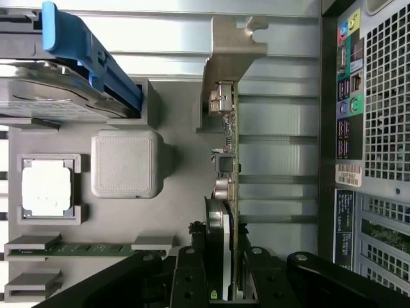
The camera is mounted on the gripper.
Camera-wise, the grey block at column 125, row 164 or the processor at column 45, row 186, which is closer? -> the grey block
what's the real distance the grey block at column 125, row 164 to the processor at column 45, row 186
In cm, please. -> 17 centimeters
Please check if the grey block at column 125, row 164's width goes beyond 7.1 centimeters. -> no
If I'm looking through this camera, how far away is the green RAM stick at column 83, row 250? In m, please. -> 0.22 meters
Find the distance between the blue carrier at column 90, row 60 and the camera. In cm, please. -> 10 centimeters
